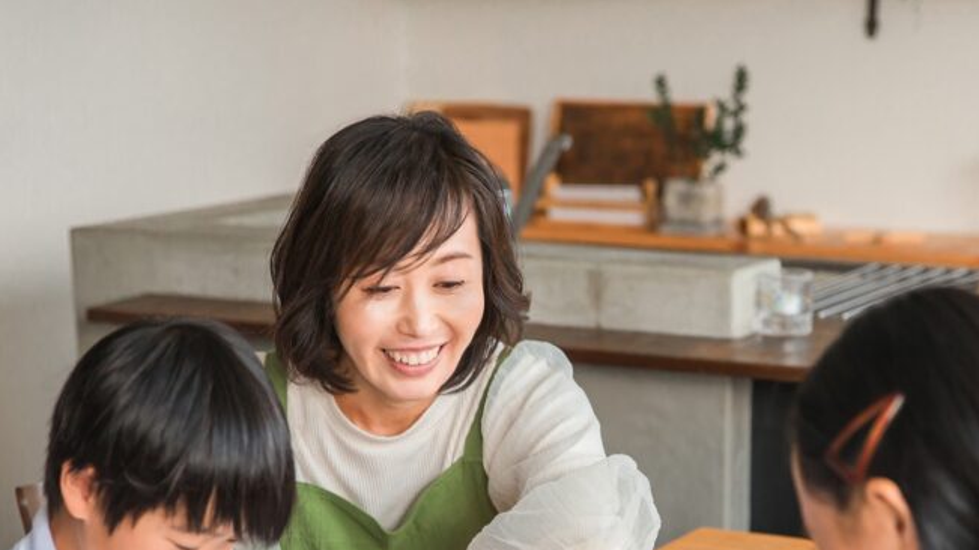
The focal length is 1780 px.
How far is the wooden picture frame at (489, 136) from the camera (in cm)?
517.6
